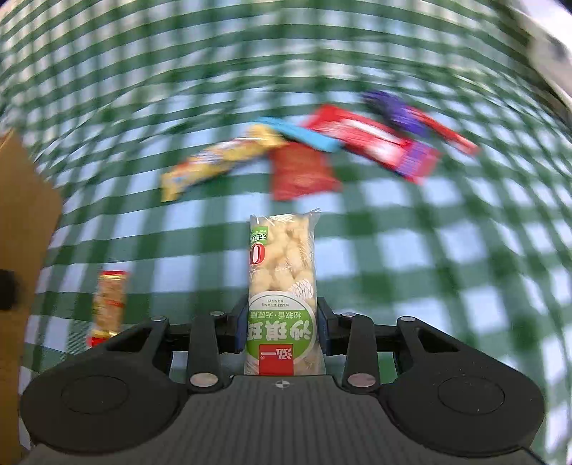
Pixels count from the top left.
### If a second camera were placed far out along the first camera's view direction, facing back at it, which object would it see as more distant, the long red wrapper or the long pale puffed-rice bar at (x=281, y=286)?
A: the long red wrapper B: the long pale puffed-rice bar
B

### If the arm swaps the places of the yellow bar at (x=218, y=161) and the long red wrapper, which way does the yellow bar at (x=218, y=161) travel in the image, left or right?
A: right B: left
A

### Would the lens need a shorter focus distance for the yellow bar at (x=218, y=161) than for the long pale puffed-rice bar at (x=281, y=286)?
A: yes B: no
B

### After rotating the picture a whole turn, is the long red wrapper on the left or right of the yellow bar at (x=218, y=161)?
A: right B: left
A

